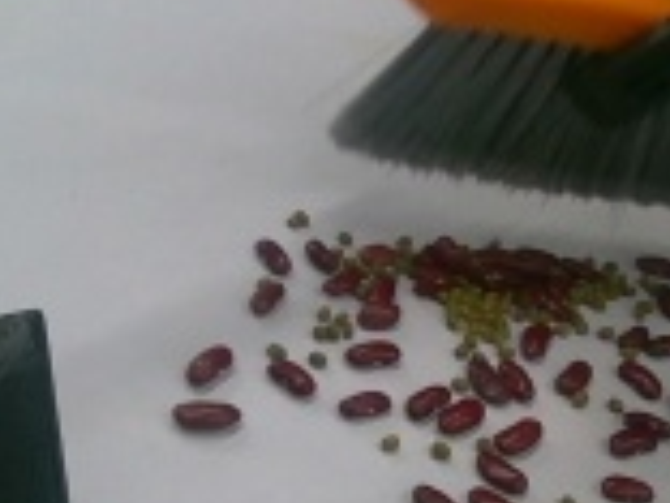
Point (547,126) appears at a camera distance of 30 centimeters.
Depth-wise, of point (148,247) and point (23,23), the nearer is point (148,247).
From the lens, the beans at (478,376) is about 27 centimeters away.
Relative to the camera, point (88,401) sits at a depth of 24 centimeters.
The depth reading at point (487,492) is 23 centimeters.
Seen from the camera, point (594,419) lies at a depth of 27 centimeters.
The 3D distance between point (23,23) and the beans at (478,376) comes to 26 centimeters.
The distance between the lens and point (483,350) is 28 centimeters.
